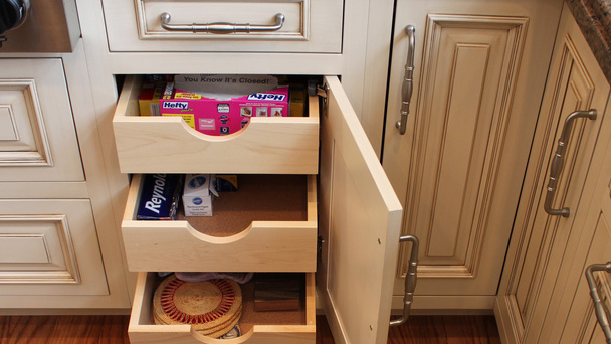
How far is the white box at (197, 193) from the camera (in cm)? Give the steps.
Endpoints: (197, 174), (197, 217)
True span ≈ 8.0 cm
Span in pixels = 217 − 174 = 43 px
Focal length ≈ 660 px
Distance = focal length × true span / span in pixels = 660 × 8.0 / 43 = 122.8 cm
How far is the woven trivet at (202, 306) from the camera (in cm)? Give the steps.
Endpoints: (152, 301), (242, 309)
True span ≈ 17.4 cm
Span in pixels = √((242 − 152)² + (309 − 301)²) = 90 px
Distance = focal length × true span / span in pixels = 660 × 17.4 / 90 = 127.6 cm
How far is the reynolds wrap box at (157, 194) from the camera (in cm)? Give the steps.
Endpoints: (139, 197), (180, 197)
True span ≈ 7.6 cm
Span in pixels = 180 − 139 = 41 px
Distance = focal length × true span / span in pixels = 660 × 7.6 / 41 = 122.3 cm
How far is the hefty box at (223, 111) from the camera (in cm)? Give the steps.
Endpoints: (160, 112), (289, 110)
True span ≈ 22.3 cm
Span in pixels = √((289 − 160)² + (112 − 110)²) = 129 px
Distance = focal length × true span / span in pixels = 660 × 22.3 / 129 = 114.1 cm
